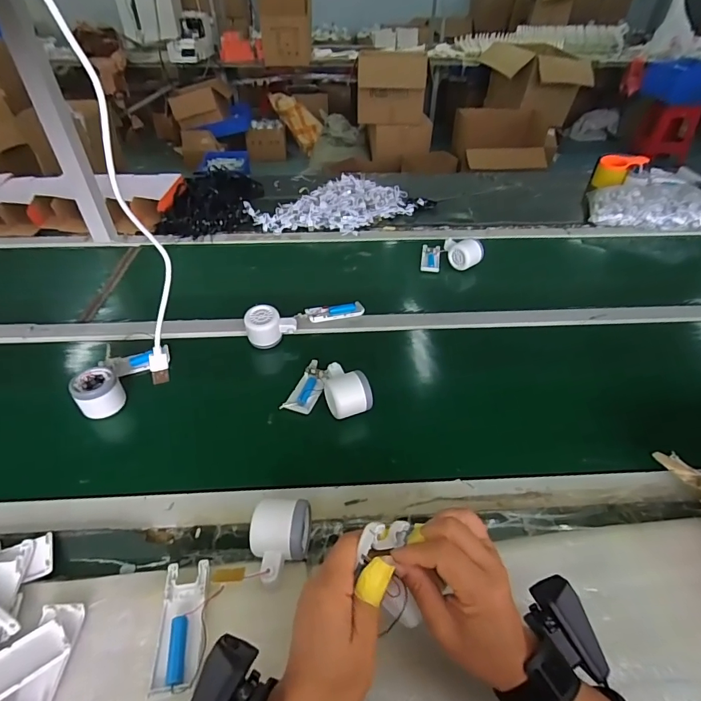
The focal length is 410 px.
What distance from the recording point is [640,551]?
1.450 feet

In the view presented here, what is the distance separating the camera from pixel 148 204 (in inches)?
40.33

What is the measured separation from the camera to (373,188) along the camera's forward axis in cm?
112.7

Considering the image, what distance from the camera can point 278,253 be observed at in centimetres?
90.9

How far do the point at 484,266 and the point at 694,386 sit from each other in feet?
2.189

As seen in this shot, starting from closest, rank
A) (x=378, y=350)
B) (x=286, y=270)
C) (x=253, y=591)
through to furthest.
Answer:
1. (x=253, y=591)
2. (x=378, y=350)
3. (x=286, y=270)

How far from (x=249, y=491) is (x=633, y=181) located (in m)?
1.322

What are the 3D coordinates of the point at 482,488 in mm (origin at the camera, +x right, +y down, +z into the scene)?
(160, 168, 502)

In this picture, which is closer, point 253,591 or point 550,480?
point 253,591

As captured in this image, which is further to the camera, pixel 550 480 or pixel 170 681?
pixel 550 480

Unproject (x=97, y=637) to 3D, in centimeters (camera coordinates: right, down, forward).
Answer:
(-23.3, 26.4, 37.9)

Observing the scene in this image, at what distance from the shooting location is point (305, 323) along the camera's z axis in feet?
2.398

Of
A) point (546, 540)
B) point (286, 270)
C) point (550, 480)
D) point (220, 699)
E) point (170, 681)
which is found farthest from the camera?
point (286, 270)

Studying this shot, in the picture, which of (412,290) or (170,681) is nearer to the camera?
(170,681)

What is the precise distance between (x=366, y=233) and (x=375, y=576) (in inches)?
32.54

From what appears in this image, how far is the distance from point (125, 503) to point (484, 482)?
1.434 feet

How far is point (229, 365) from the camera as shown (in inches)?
32.85

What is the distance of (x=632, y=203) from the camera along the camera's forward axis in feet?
3.371

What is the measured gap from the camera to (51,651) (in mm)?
364

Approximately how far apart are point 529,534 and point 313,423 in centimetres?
30.0

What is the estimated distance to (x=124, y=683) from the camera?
1.161ft

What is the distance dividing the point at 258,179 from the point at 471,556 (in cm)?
116.8

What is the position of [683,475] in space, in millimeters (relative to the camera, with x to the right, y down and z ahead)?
(342, 128, 423)
